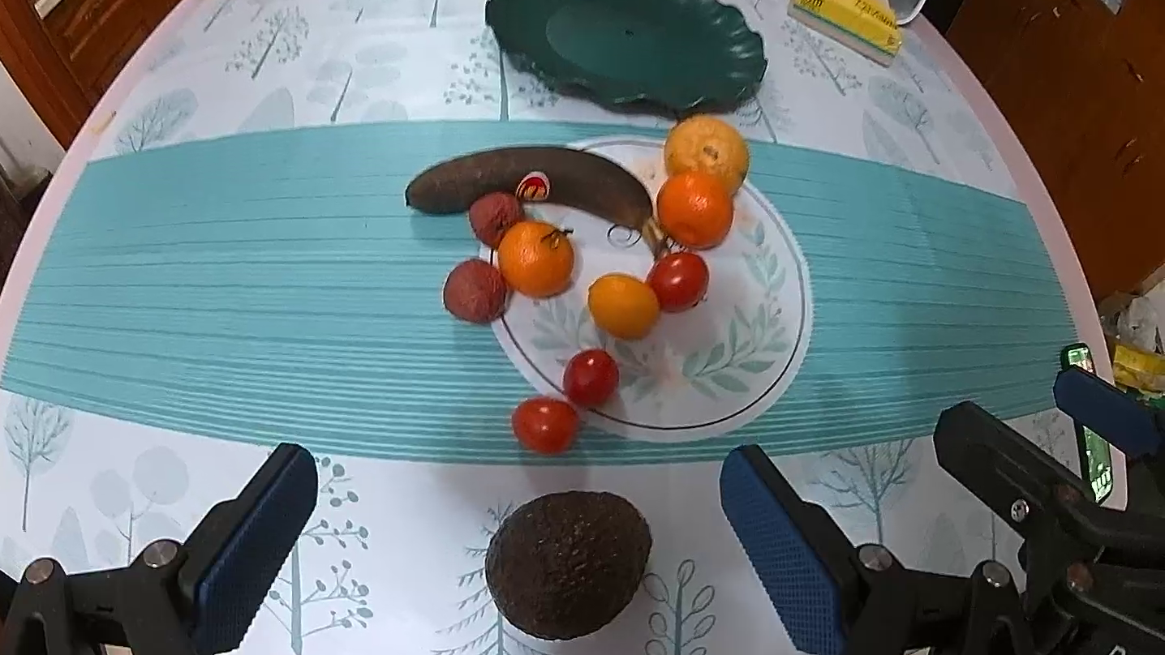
Pushing a blind up over this picture from the bottom, which disappears first: the cherry tomato at (590, 381) or the large orange at (536, 253)?
Answer: the cherry tomato
With y growing downward, would a filter keeping objects whose y is smaller than the y of the large orange at (536, 253) keep the cherry tomato at (590, 381)?
Answer: no
